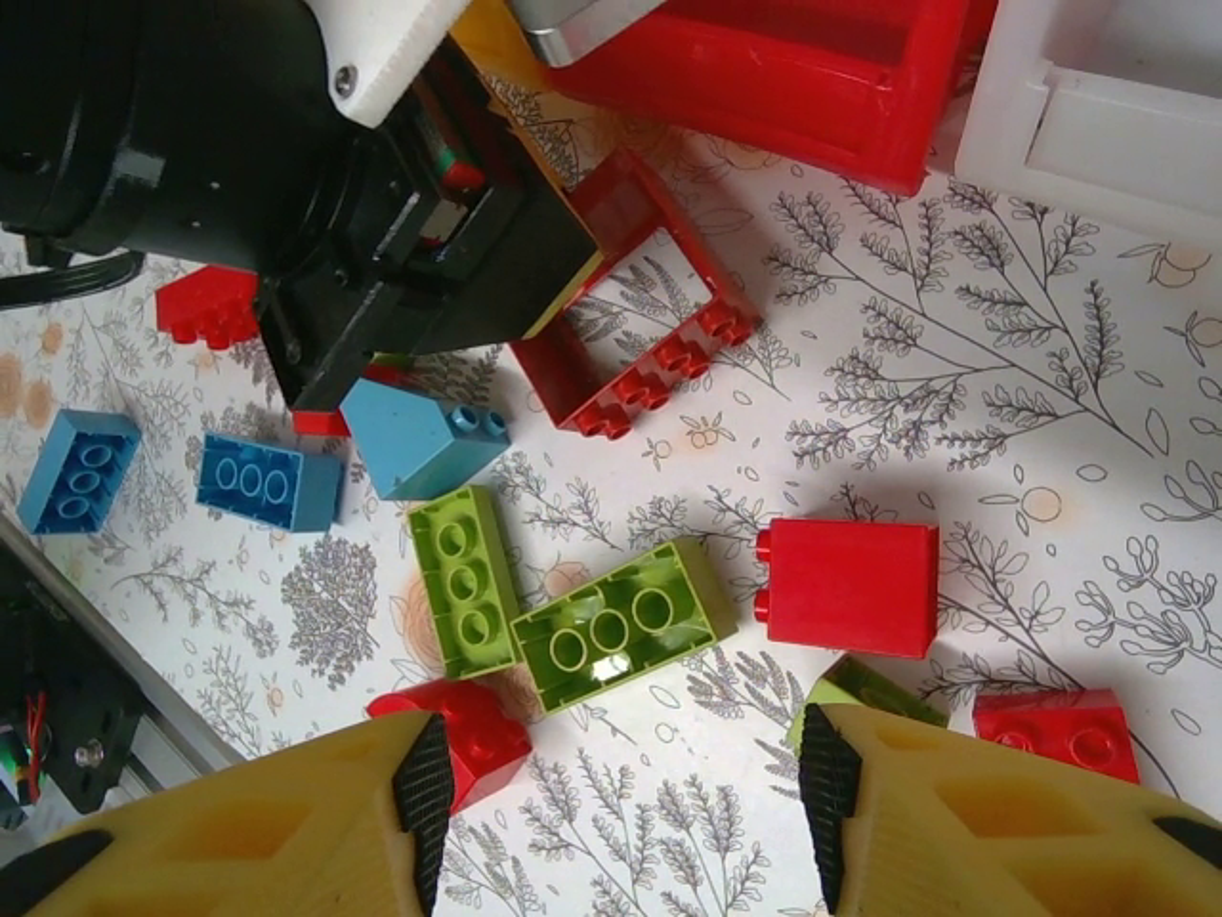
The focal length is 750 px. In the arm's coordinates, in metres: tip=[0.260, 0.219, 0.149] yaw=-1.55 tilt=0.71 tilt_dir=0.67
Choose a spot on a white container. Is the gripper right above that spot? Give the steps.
White container: pixel (1096, 104)
Where the gripper would land: (818, 638)
Error right in the picture ~ 0.067 m
Error up in the picture ~ 0.113 m
Picture right, in the arm's axes = (cos(yaw), sin(yaw)) = (cos(-1.55), sin(-1.55)) = (0.021, -1.000)
Picture up, in the arm's axes = (-sin(yaw), cos(yaw)) = (1.000, 0.021)
Move = error right * picture right + error up * picture up = 0.067 * (0.021, -1.000) + 0.113 * (1.000, 0.021) = (0.114, -0.065) m
Target = tip + move = (0.260, 0.219) + (0.114, -0.065) = (0.374, 0.154) m
Distance to move = sqrt(0.114**2 + (-0.065)**2) = 0.131 m
Lined up (within 0.02 m)? 0.131 >= 0.02, so no
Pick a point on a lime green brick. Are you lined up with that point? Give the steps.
Lime green brick: pixel (455, 533)
Where the gripper would land: (818, 638)
Error right in the picture ~ -0.134 m
Error up in the picture ~ 0.029 m
Picture right, in the arm's axes = (cos(yaw), sin(yaw)) = (cos(-1.55), sin(-1.55)) = (0.021, -1.000)
Picture up, in the arm's axes = (-sin(yaw), cos(yaw)) = (1.000, 0.021)
Move = error right * picture right + error up * picture up = -0.134 * (0.021, -1.000) + 0.029 * (1.000, 0.021) = (0.026, 0.135) m
Target = tip + move = (0.260, 0.219) + (0.026, 0.135) = (0.286, 0.354) m
Distance to move = sqrt(0.026**2 + 0.135**2) = 0.137 m
Lined up (within 0.02 m)? 0.137 >= 0.02, so no
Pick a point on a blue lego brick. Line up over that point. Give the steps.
Blue lego brick: pixel (86, 453)
Where the gripper would land: (818, 638)
Error right in the picture ~ -0.359 m
Error up in the picture ~ 0.073 m
Picture right, in the arm's axes = (cos(yaw), sin(yaw)) = (cos(-1.55), sin(-1.55)) = (0.021, -1.000)
Picture up, in the arm's axes = (-sin(yaw), cos(yaw)) = (1.000, 0.021)
Move = error right * picture right + error up * picture up = -0.359 * (0.021, -1.000) + 0.073 * (1.000, 0.021) = (0.065, 0.361) m
Target = tip + move = (0.260, 0.219) + (0.065, 0.361) = (0.325, 0.580) m
Distance to move = sqrt(0.065**2 + 0.361**2) = 0.367 m
Lined up before the move (within 0.02 m)? 0.367 >= 0.02, so no
